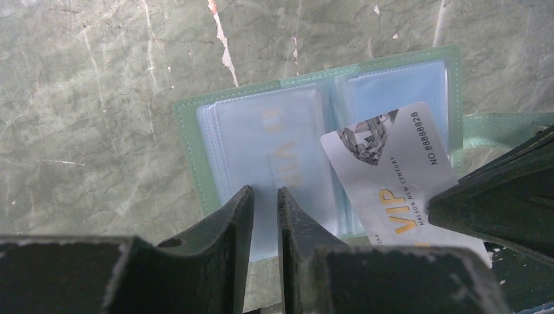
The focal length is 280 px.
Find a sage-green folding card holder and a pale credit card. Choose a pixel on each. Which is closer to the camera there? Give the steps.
Sage-green folding card holder: at (255, 125), depth ~ 15.8 cm
Pale credit card: at (385, 152), depth ~ 13.0 cm
Compare the depths: 13.0 < 15.8
Closer to the camera: pale credit card
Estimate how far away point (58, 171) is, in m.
0.16
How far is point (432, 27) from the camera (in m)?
0.16
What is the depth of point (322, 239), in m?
0.08
